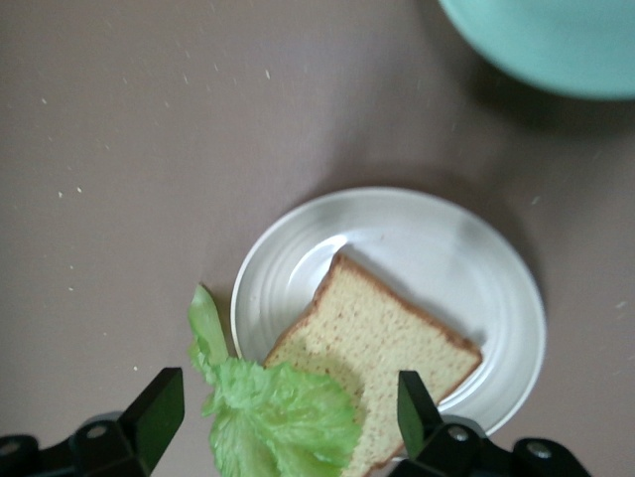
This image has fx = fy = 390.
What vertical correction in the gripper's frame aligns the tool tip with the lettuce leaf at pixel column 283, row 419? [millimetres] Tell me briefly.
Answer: Go 67 millimetres down.
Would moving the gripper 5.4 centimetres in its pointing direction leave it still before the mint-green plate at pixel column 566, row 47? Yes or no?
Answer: No.
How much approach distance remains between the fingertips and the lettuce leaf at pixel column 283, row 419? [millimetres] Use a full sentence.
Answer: The approach depth from the fingertips to the lettuce leaf at pixel column 283, row 419 is about 78 millimetres.
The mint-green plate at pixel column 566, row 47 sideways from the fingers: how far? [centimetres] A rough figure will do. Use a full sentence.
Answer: Taken left-right from the claw, the mint-green plate at pixel column 566, row 47 is located 13 centimetres right.
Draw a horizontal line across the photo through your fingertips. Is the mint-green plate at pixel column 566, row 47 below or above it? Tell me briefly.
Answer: In the photo, the mint-green plate at pixel column 566, row 47 is above the fingertips.
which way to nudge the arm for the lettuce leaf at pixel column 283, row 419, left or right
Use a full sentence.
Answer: To center on the lettuce leaf at pixel column 283, row 419, the arm must translate left.
